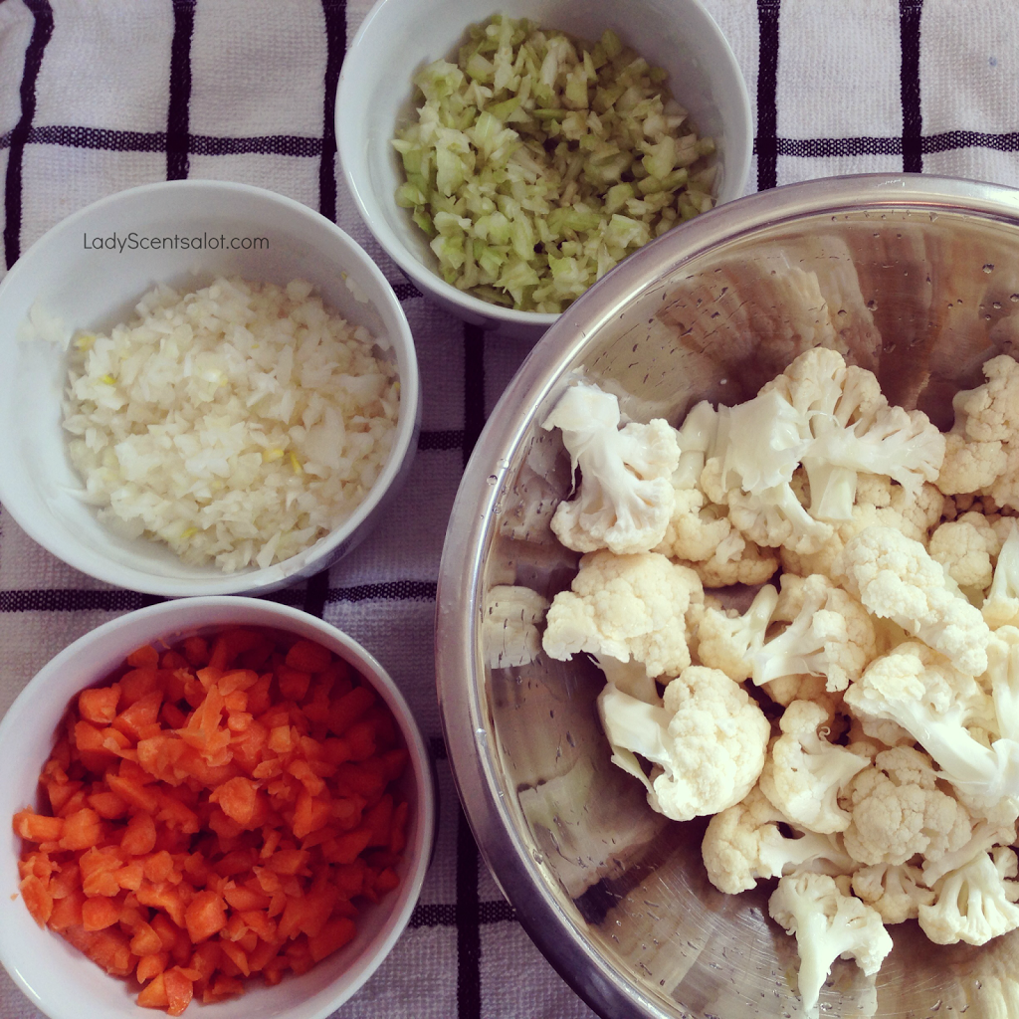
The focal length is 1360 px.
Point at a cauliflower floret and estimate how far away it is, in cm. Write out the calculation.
Location: (853, 432)
Opposite edges: (790, 365), (912, 492)
Size in the image = sqrt((912 - 790)^2 + (492 - 365)^2) = 176 px
Real size ≈ 4.8 cm
Depth = focal length * real size / size in the image = 1360 * 4.8 / 176 = 37.1 cm
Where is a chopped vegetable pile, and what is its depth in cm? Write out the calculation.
Location: (546, 162)
Opposite edges: (399, 186), (712, 140)
Size in the image = sqrt((712 - 399)^2 + (186 - 140)^2) = 316 px
Real size ≈ 9.4 cm
Depth = focal length * real size / size in the image = 1360 * 9.4 / 316 = 40.5 cm
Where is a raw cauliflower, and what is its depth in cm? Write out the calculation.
Location: (613, 474)
Opposite edges: (593, 386), (630, 551)
Size in the image = sqrt((630 - 593)^2 + (551 - 386)^2) = 169 px
Real size ≈ 4.5 cm
Depth = focal length * real size / size in the image = 1360 * 4.5 / 169 = 36.2 cm
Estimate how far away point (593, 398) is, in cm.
35.1
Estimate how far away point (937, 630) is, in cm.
35.0
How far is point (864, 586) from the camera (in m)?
0.357
